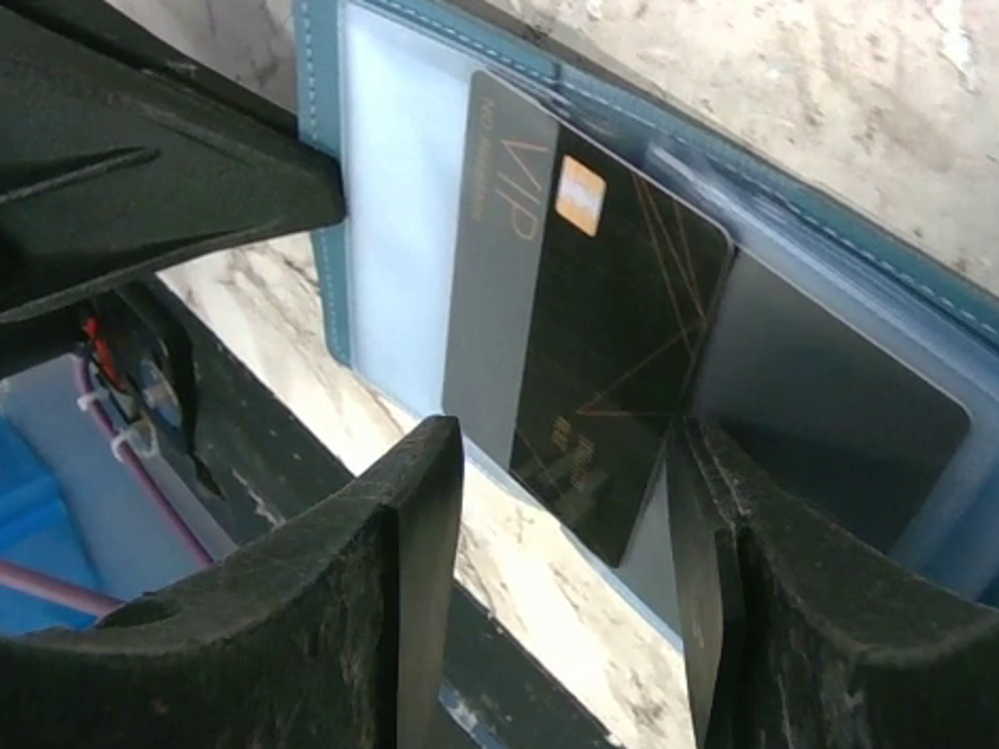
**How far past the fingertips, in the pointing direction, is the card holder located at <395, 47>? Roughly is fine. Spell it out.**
Five centimetres.

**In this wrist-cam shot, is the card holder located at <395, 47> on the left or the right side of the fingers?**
Left.

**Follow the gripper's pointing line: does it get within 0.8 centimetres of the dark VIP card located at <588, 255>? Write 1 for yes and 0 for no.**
0

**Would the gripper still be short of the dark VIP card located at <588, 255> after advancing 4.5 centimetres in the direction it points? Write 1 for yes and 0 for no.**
0

